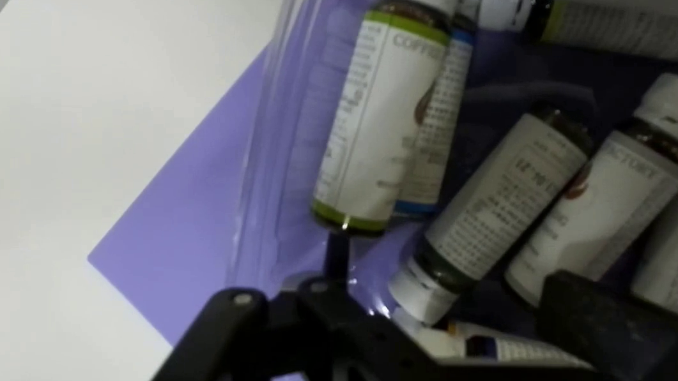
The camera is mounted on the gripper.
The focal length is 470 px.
Q: Do you have the tilted bottle in sight? (yes/no)
A: yes
Q: Point to a green-banded bottle, then give the depth in inches. Write "NOT_FOUND" for anything that's not in the picture.
A: 383,121, 5.2 inches
Q: I want to know how far pixel 602,2 is from the camera. Measure in inches.
A: 5.0 inches
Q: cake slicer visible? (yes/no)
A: no
Q: How far away does pixel 597,21 sit from the point where this was shot in inches?
A: 5.2 inches
